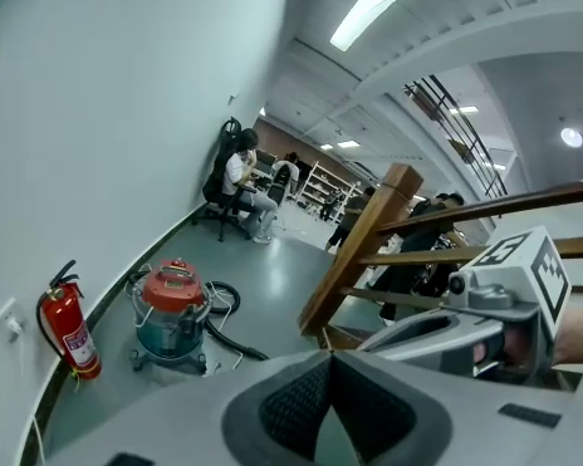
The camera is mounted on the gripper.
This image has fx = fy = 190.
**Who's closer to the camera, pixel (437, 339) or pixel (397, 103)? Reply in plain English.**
pixel (437, 339)

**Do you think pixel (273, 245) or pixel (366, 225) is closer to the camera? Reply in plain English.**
Pixel (366, 225) is closer to the camera.

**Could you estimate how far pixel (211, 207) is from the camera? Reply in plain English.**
Somewhere near 2.42 m.

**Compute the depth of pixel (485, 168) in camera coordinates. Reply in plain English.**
Pixel (485, 168) sits about 2.94 m away.

